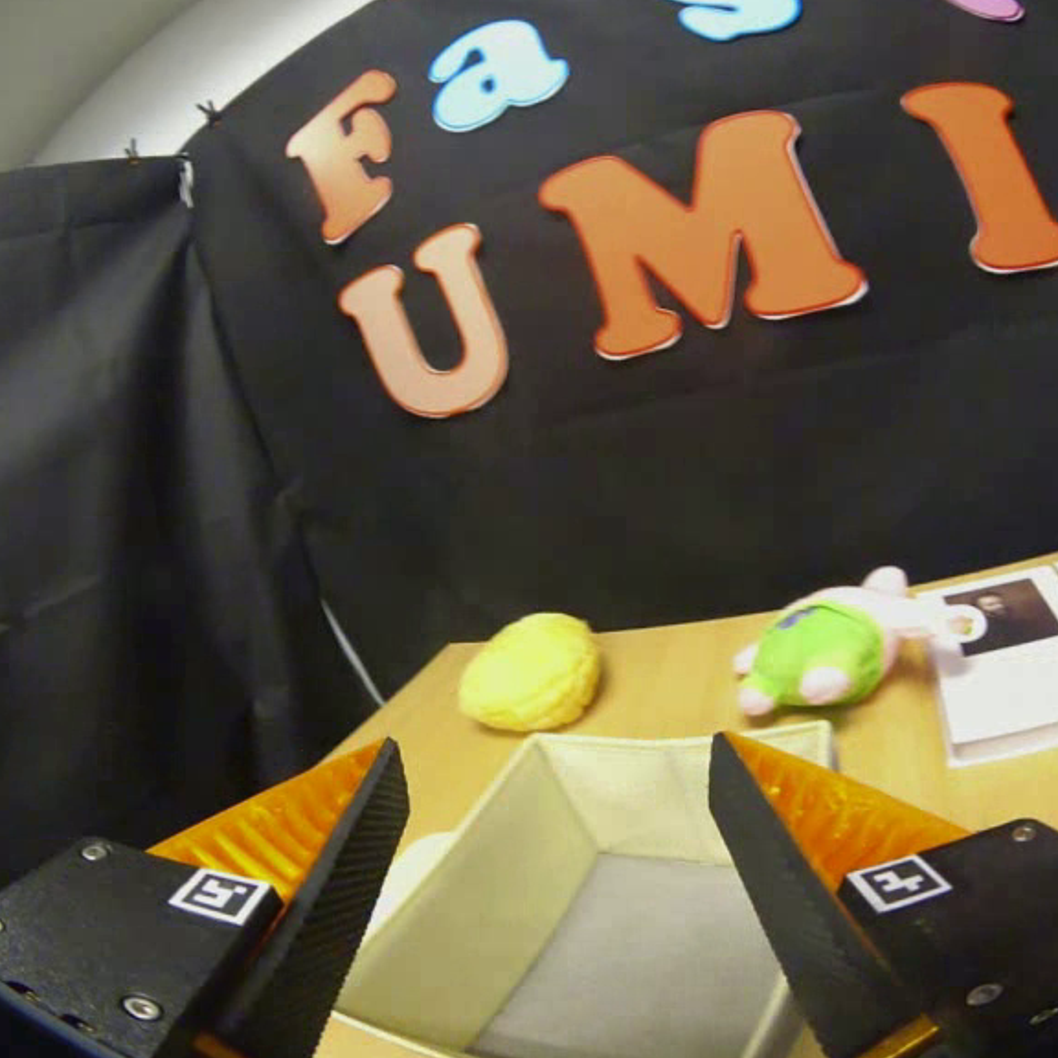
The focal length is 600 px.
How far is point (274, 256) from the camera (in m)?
0.926
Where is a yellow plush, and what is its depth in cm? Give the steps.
Pixel: (531, 671)
Edge pixels: (461, 674), (605, 674)
Span in the image = 605 - 461 = 144 px
Physical span ~ 15.3 cm
Depth = focal length * physical span / span in the image = 600 * 15.3 / 144 = 63.8 cm
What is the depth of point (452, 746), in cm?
62.0
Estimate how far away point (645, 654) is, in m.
0.703
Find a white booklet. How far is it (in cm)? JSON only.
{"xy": [1027, 664], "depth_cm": 36.0}
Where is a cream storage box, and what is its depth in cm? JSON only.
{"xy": [465, 934], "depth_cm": 24.7}
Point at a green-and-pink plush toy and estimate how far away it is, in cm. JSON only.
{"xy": [832, 652], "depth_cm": 41.6}
